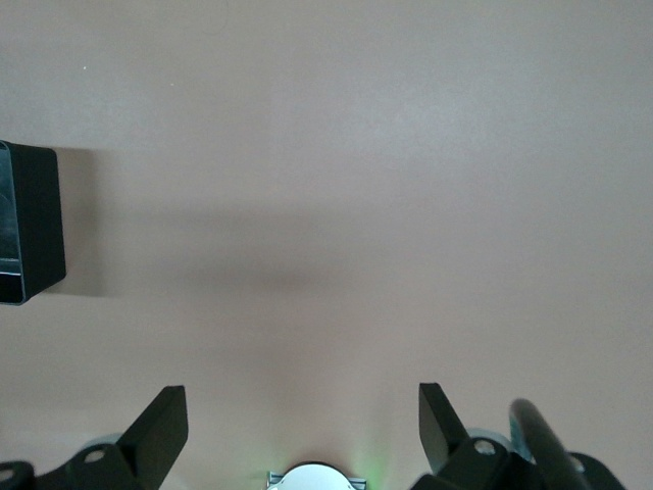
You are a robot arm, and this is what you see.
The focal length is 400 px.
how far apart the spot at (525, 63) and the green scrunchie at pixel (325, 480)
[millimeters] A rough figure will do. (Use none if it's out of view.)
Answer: none
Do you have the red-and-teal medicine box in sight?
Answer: no
depth check: the box vs the spot at (325, 419), which is farther
(Use none if it's out of view.)
Answer: the spot at (325, 419)
